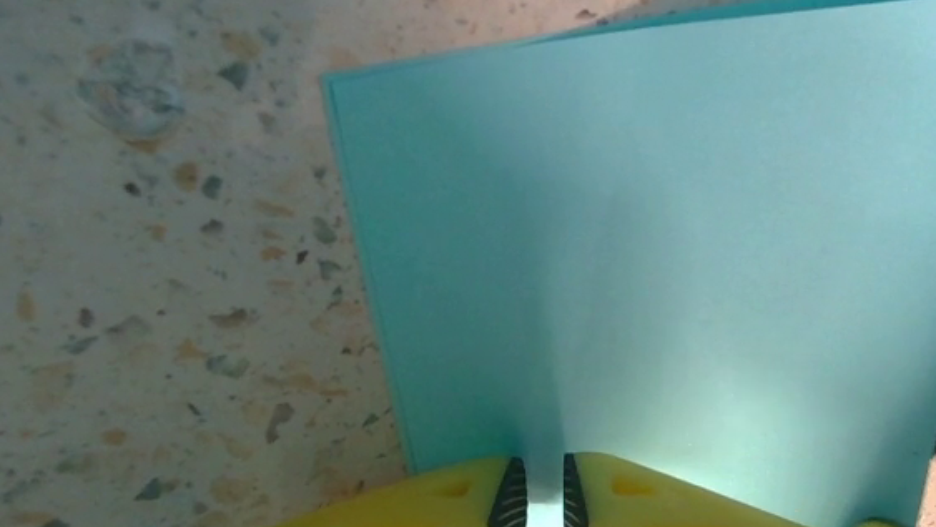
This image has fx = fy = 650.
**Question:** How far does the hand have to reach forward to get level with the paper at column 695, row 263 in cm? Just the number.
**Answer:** 1.3

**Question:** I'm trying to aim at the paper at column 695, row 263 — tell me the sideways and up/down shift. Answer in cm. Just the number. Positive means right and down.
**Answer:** +2.2, -2.9

